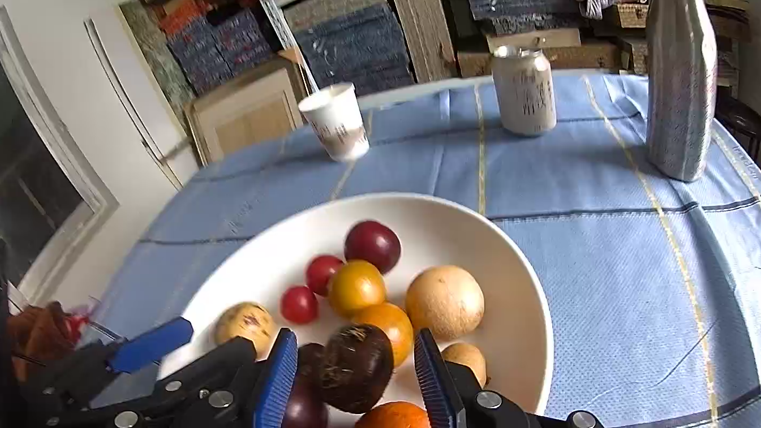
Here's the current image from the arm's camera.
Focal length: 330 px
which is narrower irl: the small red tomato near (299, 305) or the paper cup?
the small red tomato
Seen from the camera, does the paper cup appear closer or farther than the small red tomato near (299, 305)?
farther
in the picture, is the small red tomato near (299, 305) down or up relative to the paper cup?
down
